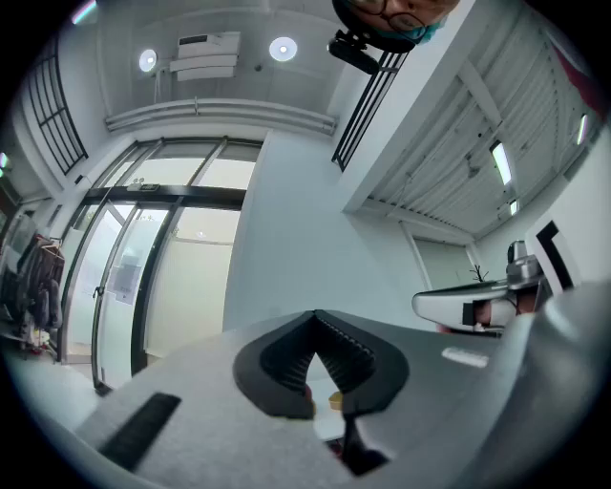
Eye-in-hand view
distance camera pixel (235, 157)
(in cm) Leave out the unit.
237.6

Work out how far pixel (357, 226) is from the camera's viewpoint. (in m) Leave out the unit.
1.747

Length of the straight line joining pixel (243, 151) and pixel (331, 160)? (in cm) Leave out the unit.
182.5

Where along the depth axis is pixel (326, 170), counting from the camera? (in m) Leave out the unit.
2.231

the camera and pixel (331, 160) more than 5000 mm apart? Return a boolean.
false

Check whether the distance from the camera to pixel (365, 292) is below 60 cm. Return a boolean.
false

